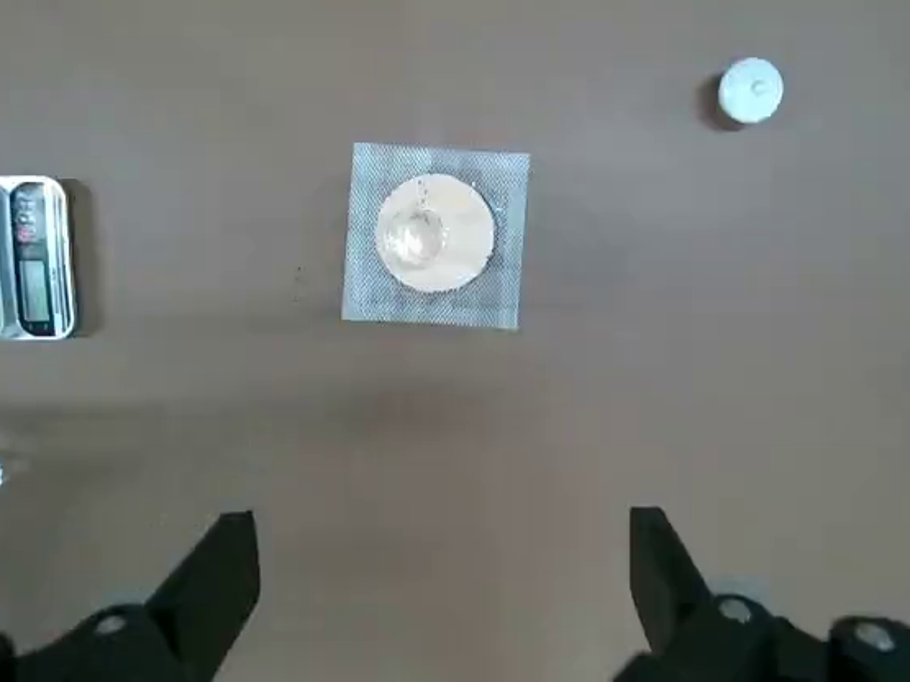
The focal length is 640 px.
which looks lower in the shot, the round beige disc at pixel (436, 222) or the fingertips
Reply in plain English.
In the shot, the fingertips appear lower than the round beige disc at pixel (436, 222).

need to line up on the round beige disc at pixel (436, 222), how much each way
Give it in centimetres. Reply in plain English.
Move the gripper 2.5 centimeters left and 6.9 centimeters up.

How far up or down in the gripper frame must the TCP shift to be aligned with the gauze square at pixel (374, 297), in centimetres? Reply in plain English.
It's 1.5 centimeters up.

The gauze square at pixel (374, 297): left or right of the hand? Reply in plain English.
The answer is left.

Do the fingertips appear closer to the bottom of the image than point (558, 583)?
No.

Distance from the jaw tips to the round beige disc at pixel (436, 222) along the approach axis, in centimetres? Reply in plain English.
Estimated 29.6 centimeters.

